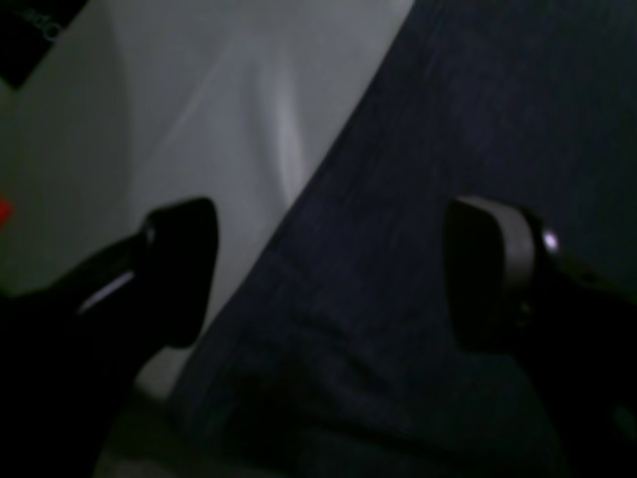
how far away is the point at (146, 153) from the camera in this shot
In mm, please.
About 248 millimetres.
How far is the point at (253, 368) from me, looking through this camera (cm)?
That's 22.6 centimetres.
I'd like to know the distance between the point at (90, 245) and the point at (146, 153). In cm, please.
I'd say 7.1 centimetres.
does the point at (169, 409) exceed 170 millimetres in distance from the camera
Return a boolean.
True
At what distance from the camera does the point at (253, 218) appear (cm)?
Roughly 24.2 centimetres.
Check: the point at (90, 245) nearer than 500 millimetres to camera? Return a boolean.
True
